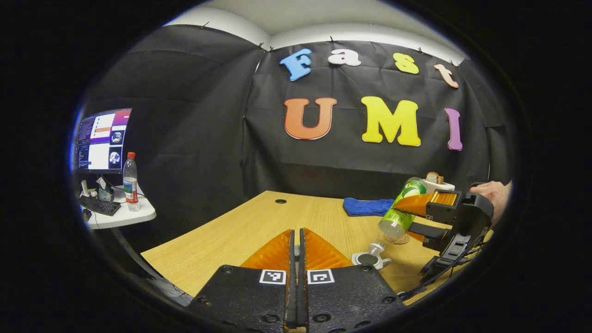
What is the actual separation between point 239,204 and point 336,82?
3.725ft

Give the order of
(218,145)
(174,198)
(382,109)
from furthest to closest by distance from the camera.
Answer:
(218,145), (382,109), (174,198)

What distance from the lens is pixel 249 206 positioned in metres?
0.564

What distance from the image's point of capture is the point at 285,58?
90.7 cm

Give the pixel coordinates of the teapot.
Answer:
[370, 260]

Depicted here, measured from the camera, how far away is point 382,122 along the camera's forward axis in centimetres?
67.0

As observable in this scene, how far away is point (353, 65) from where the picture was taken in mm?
712

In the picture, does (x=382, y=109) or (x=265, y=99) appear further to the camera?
(x=265, y=99)

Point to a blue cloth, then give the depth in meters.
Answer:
(367, 206), 0.562 meters

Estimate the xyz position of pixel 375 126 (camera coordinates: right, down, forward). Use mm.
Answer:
(434, -257, 691)

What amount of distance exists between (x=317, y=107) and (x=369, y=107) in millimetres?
315

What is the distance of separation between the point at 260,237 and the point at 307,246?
0.295 m

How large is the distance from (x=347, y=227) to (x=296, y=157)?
54.7 cm

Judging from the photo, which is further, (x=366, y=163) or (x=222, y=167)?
(x=222, y=167)

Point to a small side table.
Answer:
(120, 215)

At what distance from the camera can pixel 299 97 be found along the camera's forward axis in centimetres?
86.7

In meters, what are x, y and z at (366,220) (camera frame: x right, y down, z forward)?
(0.263, 0.225, 0.473)

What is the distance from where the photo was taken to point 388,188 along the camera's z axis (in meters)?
0.661

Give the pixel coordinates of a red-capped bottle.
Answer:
(130, 182)

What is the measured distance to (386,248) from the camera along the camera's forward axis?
0.283 m

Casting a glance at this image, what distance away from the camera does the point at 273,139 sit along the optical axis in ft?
2.949
